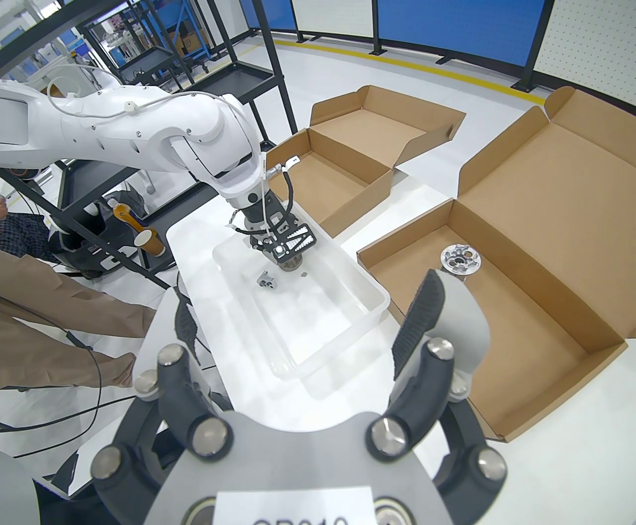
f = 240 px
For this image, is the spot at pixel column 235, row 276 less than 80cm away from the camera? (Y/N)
Y

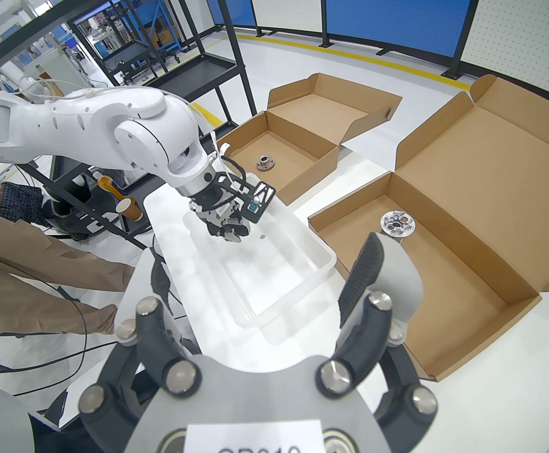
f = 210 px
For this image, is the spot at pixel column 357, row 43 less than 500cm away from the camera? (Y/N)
Y

